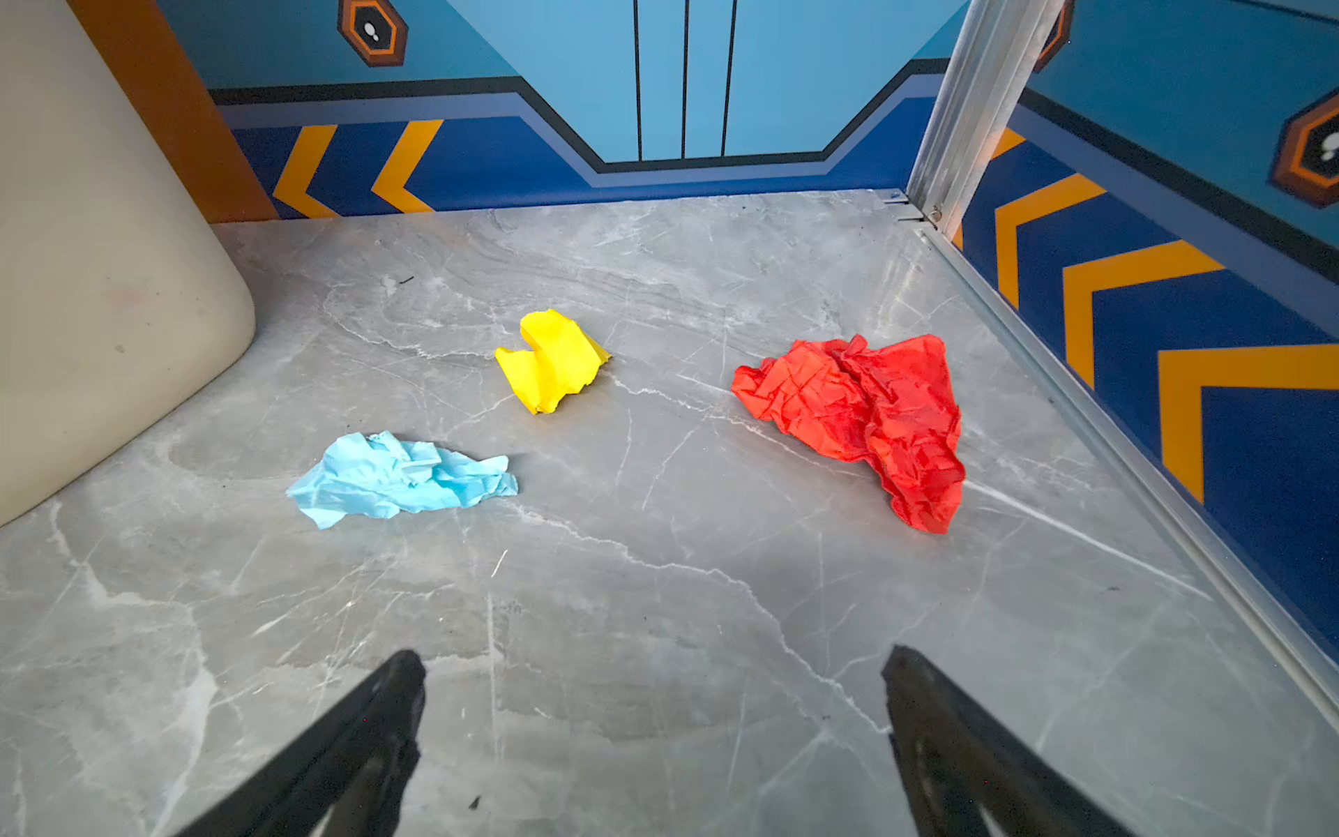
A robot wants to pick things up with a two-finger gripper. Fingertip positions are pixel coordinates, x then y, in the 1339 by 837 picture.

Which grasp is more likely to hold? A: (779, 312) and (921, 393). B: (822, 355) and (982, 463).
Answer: B

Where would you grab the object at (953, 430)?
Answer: [[797, 473], [834, 348]]

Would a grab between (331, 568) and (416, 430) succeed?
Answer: Yes

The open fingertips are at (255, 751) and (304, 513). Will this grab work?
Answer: No

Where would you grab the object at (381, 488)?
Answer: [[288, 550], [494, 447]]

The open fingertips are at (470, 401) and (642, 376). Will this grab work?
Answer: Yes

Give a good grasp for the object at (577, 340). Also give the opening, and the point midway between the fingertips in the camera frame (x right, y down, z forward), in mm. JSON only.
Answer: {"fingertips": [[489, 378], [615, 393]], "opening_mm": 69, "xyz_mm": [-53, -9, 247]}

